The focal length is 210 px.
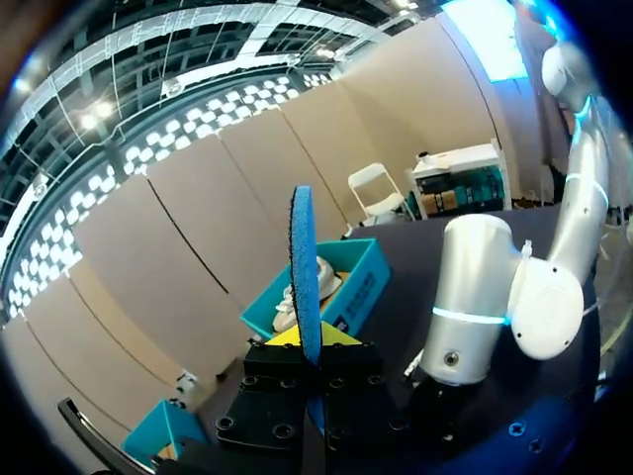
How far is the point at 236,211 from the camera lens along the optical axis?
69.11 inches

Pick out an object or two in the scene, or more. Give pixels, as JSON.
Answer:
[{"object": "thin blue insole", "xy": [304, 266]}]

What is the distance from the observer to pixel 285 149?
2.080 meters

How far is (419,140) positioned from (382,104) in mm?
554

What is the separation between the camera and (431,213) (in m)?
1.479

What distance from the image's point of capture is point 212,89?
16.274ft

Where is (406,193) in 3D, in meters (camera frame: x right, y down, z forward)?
(1.107, -0.592, 2.319)

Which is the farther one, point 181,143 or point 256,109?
point 256,109

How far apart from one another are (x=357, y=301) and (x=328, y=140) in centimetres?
214.1

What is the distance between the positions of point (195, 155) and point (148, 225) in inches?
27.77

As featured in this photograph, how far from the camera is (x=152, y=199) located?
1.242 meters

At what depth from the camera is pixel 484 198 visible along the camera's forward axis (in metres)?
1.162

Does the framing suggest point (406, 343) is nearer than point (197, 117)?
Yes

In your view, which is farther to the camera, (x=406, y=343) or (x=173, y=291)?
(x=173, y=291)

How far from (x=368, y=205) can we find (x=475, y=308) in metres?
2.306

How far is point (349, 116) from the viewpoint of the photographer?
2097 mm

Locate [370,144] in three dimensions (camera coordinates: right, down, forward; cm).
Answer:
(66.8, -116.5, 225.3)

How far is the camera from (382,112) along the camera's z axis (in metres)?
1.868
